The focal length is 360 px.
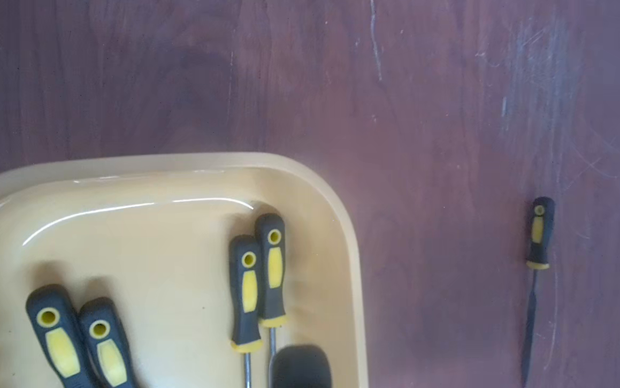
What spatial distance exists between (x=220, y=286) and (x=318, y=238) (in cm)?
6.4

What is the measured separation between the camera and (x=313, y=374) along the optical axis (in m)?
0.081

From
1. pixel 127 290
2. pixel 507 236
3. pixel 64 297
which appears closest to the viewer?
pixel 64 297

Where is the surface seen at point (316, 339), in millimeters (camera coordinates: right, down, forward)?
(4, 79, 205)

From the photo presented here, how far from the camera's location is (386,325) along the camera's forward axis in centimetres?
26.3

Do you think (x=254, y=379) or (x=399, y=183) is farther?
(x=399, y=183)

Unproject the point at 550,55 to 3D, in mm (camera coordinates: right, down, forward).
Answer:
(229, -122, 349)

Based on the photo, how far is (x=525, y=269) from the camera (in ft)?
1.103

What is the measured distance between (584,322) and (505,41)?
29.3cm

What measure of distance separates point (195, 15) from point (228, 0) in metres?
0.022

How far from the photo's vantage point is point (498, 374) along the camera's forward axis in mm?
323

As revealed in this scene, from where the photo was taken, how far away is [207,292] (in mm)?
201

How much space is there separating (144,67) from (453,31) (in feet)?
0.760

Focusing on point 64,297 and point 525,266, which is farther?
point 525,266

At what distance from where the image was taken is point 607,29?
1.301ft

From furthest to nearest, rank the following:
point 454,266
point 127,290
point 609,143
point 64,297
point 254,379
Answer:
point 609,143 → point 454,266 → point 254,379 → point 127,290 → point 64,297

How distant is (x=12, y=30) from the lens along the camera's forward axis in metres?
0.164

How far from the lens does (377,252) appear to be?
259mm

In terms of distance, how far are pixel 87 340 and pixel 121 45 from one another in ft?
0.448

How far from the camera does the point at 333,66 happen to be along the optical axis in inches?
9.45

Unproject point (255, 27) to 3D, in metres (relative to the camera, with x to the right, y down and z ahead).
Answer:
(-0.032, -0.092, 0.216)

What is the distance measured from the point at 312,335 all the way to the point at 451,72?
0.708ft
